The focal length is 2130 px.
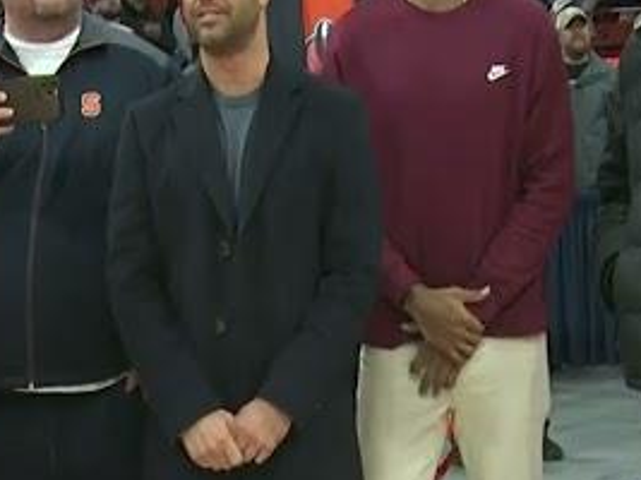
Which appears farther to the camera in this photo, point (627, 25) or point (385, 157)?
point (627, 25)

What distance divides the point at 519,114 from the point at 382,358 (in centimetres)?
63

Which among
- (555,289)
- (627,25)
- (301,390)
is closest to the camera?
(301,390)

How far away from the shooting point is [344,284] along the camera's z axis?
4419 mm

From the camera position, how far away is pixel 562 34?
10024 millimetres

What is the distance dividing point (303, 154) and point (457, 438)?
2.72 ft

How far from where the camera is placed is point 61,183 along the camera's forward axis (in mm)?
4621

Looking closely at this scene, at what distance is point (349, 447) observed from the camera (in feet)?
14.8

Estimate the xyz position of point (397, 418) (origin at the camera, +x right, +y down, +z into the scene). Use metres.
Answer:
(0.17, 0.40, 4.79)

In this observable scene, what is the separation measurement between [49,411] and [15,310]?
23 cm

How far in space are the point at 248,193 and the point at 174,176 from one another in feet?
0.53

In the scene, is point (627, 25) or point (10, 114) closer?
point (10, 114)

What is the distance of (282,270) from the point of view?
4.42 m

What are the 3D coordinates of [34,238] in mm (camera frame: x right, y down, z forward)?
(-610, -4, 4603)

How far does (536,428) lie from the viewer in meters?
4.84

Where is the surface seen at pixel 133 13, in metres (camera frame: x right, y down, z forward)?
(-1.23, -1.49, 14.05)

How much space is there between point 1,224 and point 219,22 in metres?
0.65

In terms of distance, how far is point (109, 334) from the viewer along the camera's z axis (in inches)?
181

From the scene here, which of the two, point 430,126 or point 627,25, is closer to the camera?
point 430,126

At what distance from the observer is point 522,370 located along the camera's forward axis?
15.7 ft

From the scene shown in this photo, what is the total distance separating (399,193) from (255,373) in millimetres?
568

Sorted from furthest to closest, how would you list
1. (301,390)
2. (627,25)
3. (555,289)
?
(627,25) > (555,289) > (301,390)

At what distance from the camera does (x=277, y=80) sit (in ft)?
14.7
